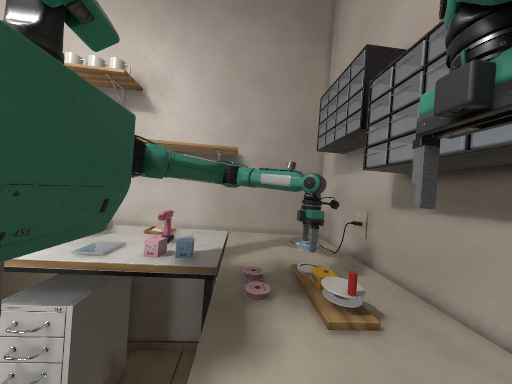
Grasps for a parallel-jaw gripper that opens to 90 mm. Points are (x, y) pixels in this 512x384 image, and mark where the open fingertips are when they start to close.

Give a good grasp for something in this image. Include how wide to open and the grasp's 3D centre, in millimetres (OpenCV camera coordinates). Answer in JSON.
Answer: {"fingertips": [[241, 291], [273, 294]], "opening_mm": 87, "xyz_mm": [3, 277, 526]}

